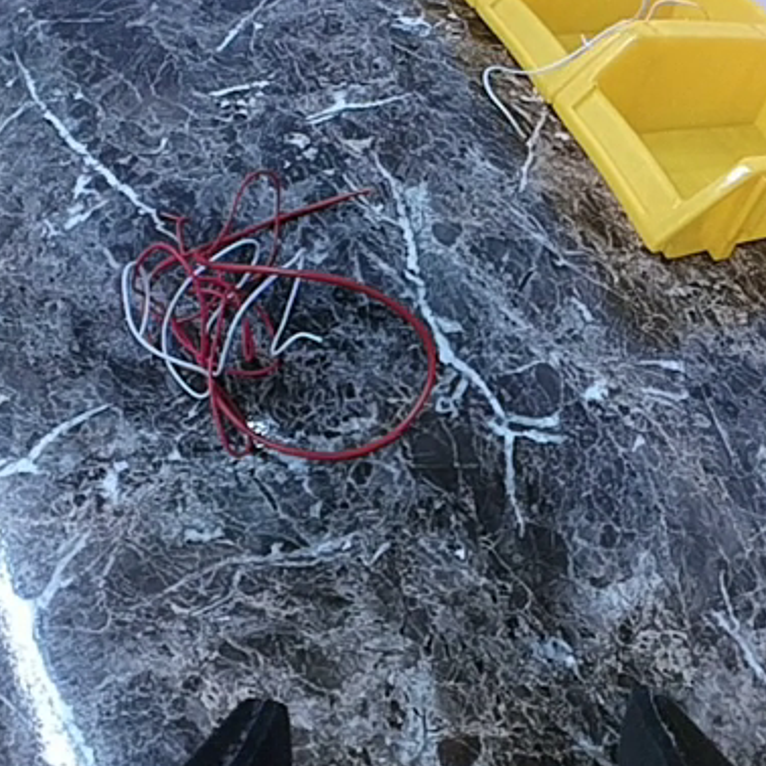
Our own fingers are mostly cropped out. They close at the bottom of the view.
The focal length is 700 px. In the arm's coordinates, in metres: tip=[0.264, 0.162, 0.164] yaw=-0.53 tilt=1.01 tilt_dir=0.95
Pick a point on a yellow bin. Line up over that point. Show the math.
Yellow bin: pixel (726, 136)
Spot straight below the gripper: (396, 753)
Gap right in the picture: about 0.208 m
Gap up in the picture: about 0.361 m
Picture right, in the arm's axes = (cos(yaw), sin(yaw)) = (cos(-0.53), sin(-0.53)) = (0.863, -0.506)
Picture up, in the arm's axes = (-sin(yaw), cos(yaw)) = (0.506, 0.863)
Move = gap right * picture right + gap up * picture up = 0.208 * (0.863, -0.506) + 0.361 * (0.506, 0.863) = (0.362, 0.206) m
New position = tip + move = (0.264, 0.162) + (0.362, 0.206) = (0.626, 0.368) m
Distance to move = sqrt(0.362^2 + 0.206^2) = 0.417 m
Lined up before moving (within 0.02 m)? 0.417 >= 0.02, so no
